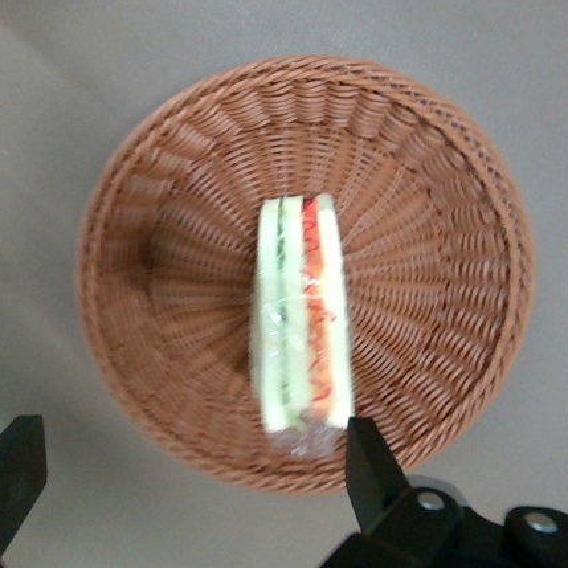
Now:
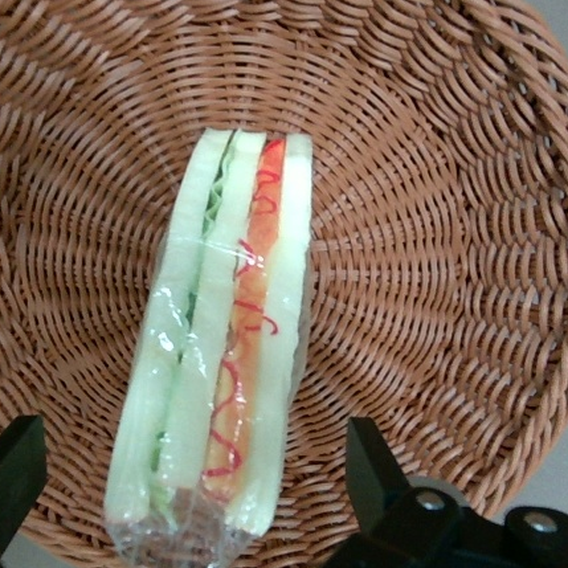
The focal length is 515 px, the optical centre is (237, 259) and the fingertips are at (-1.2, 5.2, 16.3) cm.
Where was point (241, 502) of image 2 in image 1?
[335, 412]
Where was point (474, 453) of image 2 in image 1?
[469, 370]
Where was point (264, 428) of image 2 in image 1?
[339, 372]
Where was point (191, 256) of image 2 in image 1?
[276, 285]
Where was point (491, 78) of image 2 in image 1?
[435, 142]
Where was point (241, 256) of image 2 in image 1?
[305, 279]
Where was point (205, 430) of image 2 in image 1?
[306, 379]
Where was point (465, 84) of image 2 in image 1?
[420, 144]
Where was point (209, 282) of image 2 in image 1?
[291, 298]
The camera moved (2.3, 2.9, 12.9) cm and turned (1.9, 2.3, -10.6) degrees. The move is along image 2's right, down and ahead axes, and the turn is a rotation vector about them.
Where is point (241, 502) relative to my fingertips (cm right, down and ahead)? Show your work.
Match in image 1: (335, 412)
Lens distortion: small
Corrected for the turn = (335, 412) rotated by (-1.9, -2.3, 10.6) degrees = (283, 443)
Disparity in y = 443 - 502 = -59 px
Pixels from centre = 443 - 259 = 184 px
Depth = (focal length × move down - pixels from centre × move ahead) / disparity = (515 × 2.9 - 184 × 12.9) / (-59) = (1493.5 - 2373.6) / (-59) = -880.1 / (-59) = 14.9 cm
Right of the camera = (x - centre x) × depth / focal length = (241 - 237) × 14.9 / 515 = 0.1 cm
Down from the camera = (y - centre y) × depth / focal length = (502 - 259) × 14.9 / 515 = 7.0 cm
From the fingertips = (right, down, depth) - fingertips = (0.1, 7.0, 14.9) - (-1.2, 5.2, 16.3) = (1.3, 1.8, -1.4) cm
Between the fingers? maybe
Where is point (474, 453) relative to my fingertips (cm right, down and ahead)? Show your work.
Match in image 1: (469, 370)
Lens distortion: small
Corrected for the turn = (469, 370) rotated by (-1.9, -2.3, 10.6) degrees = (421, 425)
Disparity in x = 421 - 474 = -53 px
Pixels from centre = 421 - 237 = 184 px
Depth = (focal length × move right - pixels from centre × move ahead) / disparity = (515 × 2.3 - 184 × 12.9) / (-53) = (1184.5 - 2373.6) / (-53) = -1189.1 / (-53) = 22.4 cm
Right of the camera = (x - centre x) × depth / focal length = (474 - 237) × 22.4 / 515 = 10.3 cm
Down from the camera = (y - centre y) × depth / focal length = (453 - 259) × 22.4 / 515 = 8.4 cm
From the fingertips = (right, down, depth) - fingertips = (10.3, 8.4, 22.4) - (-1.2, 5.2, 16.3) = (11.5, 3.2, 6.1) cm
Between the fingers? no
